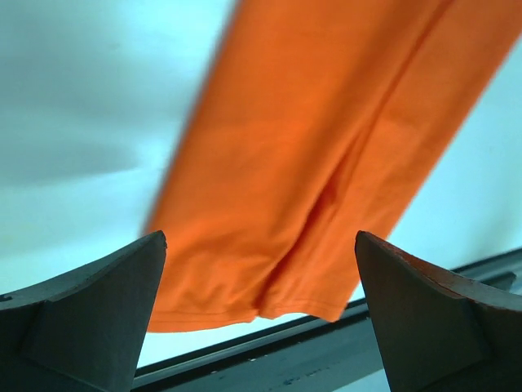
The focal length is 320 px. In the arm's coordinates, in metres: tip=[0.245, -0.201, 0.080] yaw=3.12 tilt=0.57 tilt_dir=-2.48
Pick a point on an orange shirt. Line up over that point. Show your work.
Orange shirt: at (326, 163)
Going straight down, the gripper lands at: (213, 178)
Offset right in the image: about 0.082 m
Offset up in the image: about -0.004 m
Image right, in the arm's axes = (cos(yaw), sin(yaw)) = (cos(3.12), sin(3.12)) = (-1.000, 0.022)
Image up, in the arm's axes = (-sin(yaw), cos(yaw)) = (-0.022, -1.000)
Move = offset right * image right + offset up * image up = 0.082 * (-1.000, 0.022) + (-0.004) * (-0.022, -1.000) = (-0.082, 0.006) m
Target = tip + move = (0.245, -0.201) + (-0.082, 0.006) = (0.163, -0.195) m
Length of the move = sqrt((-0.082)^2 + 0.006^2) = 0.082 m
Lined up before moving (within 0.02 m)? 0.082 >= 0.02, so no
